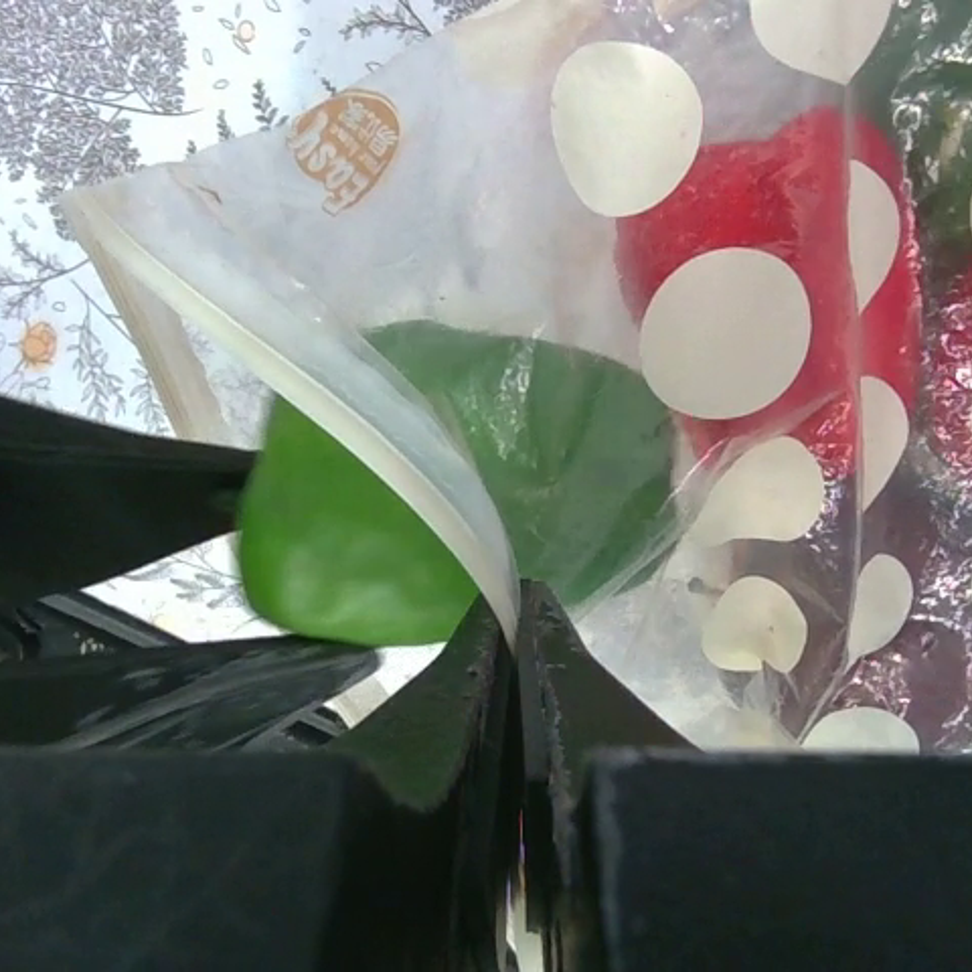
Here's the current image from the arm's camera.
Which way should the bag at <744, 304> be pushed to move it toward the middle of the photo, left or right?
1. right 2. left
2
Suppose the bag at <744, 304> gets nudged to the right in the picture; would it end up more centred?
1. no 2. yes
1
